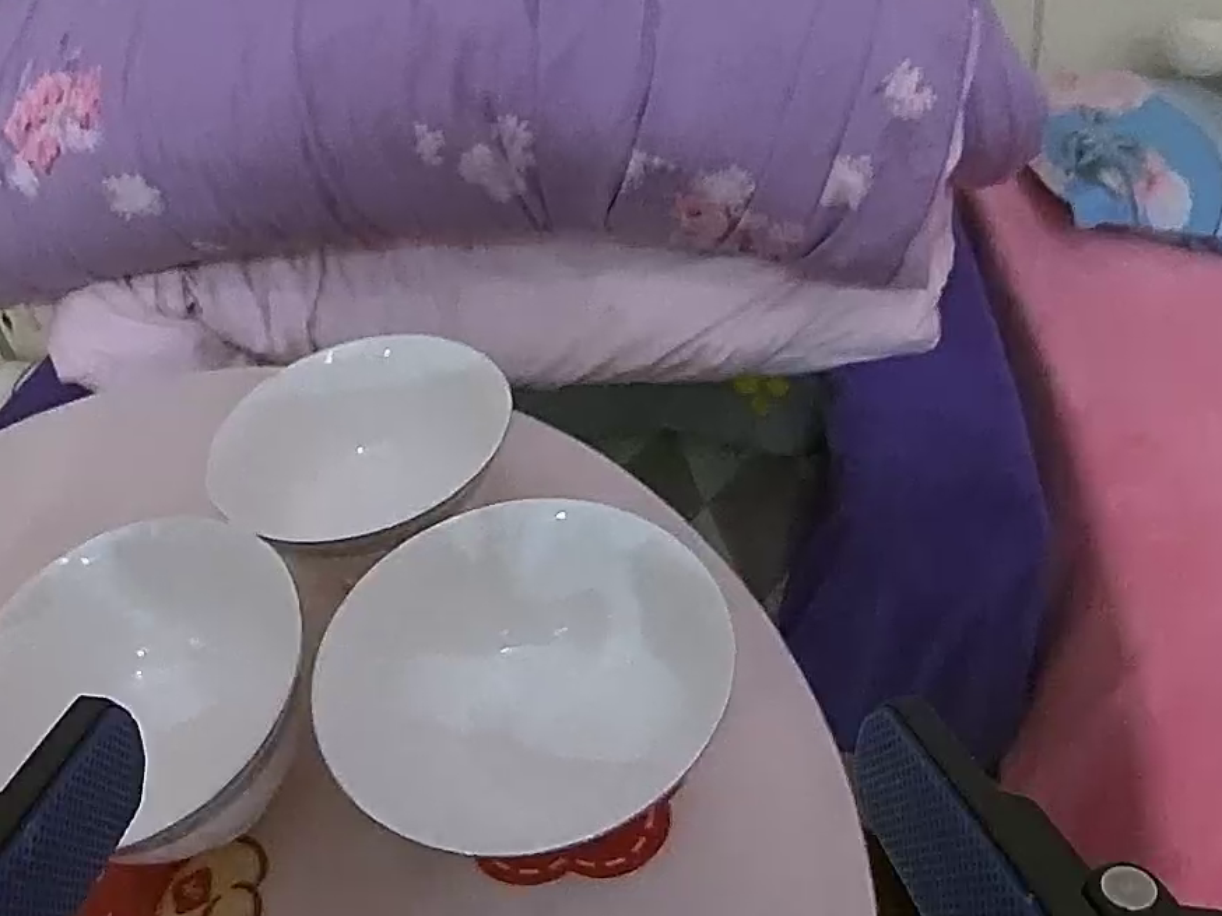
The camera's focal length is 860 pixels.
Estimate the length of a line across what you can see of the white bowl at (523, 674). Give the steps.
True span ≈ 11.4 cm
Opposite edges: (334, 772), (714, 582)
Span in pixels = sqrt((714 - 334)^2 + (772 - 582)^2) = 425 px
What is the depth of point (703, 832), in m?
0.236
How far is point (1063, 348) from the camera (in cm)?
57.7
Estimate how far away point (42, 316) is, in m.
0.797
